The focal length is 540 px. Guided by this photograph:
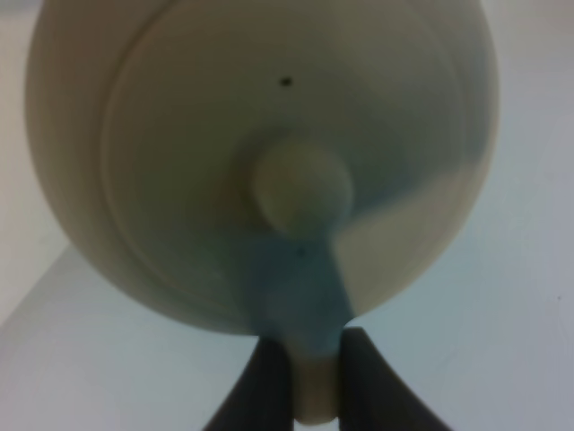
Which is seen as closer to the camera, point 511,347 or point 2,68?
point 2,68

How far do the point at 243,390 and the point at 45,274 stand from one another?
512 millimetres

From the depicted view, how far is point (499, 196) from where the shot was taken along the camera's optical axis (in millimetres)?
429

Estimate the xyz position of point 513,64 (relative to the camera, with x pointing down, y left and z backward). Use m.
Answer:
(-0.110, -0.162, -0.397)

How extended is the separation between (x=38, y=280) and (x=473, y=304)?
16.31 inches

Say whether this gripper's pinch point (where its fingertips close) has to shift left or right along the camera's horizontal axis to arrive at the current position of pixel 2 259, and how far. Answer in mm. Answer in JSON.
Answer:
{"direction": "left", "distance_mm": 209}

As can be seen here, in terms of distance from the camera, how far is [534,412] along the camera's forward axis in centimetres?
46.9

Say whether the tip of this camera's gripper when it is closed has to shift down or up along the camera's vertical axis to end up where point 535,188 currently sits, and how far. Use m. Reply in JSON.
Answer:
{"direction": "up", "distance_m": 0.051}

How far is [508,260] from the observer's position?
1.453 ft

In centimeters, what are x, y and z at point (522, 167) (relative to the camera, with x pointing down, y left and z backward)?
(-3.7, -17.6, -41.6)

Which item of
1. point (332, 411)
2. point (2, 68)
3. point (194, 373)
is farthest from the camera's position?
point (194, 373)

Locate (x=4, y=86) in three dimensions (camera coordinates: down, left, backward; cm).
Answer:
(-5.4, 11.8, -22.8)

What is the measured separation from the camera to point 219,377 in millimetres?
532

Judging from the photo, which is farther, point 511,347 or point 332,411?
point 511,347

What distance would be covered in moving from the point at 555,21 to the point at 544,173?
0.107 meters

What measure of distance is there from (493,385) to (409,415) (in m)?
0.440

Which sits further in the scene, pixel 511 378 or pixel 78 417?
pixel 78 417

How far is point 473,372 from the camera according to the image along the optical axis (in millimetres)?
479

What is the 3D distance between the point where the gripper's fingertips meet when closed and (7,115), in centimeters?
19.7

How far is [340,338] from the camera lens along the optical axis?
10.8 centimetres

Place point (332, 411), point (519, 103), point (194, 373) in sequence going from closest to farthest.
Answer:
point (332, 411) → point (519, 103) → point (194, 373)

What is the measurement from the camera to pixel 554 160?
0.404m

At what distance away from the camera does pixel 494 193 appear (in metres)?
0.428

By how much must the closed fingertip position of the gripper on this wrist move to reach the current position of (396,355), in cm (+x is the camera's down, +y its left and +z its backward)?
(9.5, -9.5, -37.5)

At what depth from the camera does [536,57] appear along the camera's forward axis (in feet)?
1.281

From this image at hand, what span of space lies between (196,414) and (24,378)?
0.195 meters

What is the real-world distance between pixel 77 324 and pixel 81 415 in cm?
10.4
